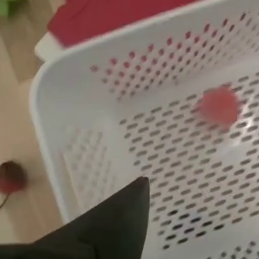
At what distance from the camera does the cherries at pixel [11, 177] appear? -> Somewhere near 214 millimetres.
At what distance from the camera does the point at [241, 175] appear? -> Somewhere near 197 millimetres.
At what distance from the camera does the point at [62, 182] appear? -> Somewhere near 152 millimetres.
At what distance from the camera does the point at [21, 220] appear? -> Somewhere near 225 millimetres.
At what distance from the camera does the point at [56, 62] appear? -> Somewhere near 152 millimetres.
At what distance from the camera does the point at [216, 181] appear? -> Somewhere near 201 millimetres.
